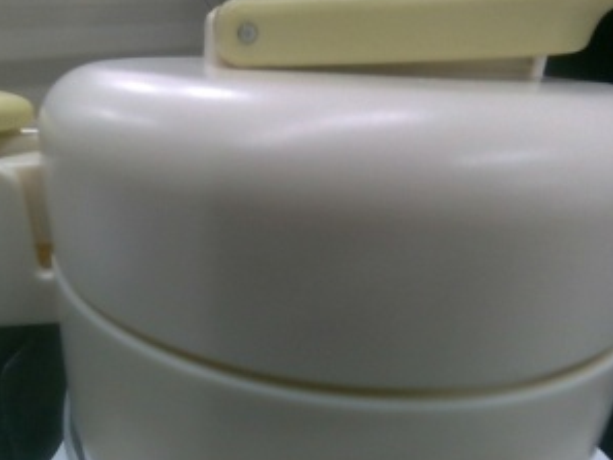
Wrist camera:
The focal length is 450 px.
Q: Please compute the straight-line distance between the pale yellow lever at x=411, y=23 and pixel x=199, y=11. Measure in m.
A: 1.584 meters
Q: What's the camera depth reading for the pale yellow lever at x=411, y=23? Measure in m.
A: 0.055 meters
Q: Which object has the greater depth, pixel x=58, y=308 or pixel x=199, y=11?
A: pixel x=199, y=11
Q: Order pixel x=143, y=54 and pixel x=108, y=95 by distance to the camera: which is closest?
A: pixel x=108, y=95
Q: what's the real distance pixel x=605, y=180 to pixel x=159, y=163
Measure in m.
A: 0.045 meters
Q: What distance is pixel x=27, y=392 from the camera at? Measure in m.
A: 0.063 meters
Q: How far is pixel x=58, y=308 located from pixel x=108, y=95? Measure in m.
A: 0.032 meters
